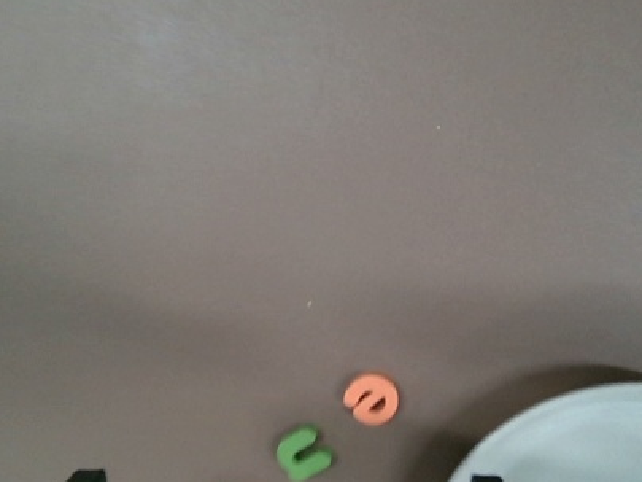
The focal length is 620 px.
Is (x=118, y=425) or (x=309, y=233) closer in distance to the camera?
(x=309, y=233)

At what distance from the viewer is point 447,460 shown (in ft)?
1.008

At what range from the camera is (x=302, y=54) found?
297 mm

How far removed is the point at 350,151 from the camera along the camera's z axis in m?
0.298

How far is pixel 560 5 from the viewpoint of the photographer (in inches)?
11.00

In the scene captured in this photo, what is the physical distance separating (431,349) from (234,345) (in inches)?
3.95

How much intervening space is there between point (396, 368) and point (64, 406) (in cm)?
18.2

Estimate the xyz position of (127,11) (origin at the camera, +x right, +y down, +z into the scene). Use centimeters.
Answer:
(-9.4, -11.2, 30.6)

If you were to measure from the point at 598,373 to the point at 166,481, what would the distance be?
0.232 meters

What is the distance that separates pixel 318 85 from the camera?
0.297 m

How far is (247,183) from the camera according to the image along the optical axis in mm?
307

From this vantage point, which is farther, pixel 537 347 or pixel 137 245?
pixel 137 245

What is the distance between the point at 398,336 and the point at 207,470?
0.415 feet

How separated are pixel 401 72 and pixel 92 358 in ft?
0.710

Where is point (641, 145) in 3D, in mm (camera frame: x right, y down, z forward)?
(148, -44, 281)

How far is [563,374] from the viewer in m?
0.295

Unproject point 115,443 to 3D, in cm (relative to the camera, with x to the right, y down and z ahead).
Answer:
(-11.2, 11.0, 33.1)

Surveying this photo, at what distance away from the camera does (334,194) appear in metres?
0.302

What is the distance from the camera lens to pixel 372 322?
305mm

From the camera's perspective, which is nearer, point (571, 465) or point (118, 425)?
point (571, 465)
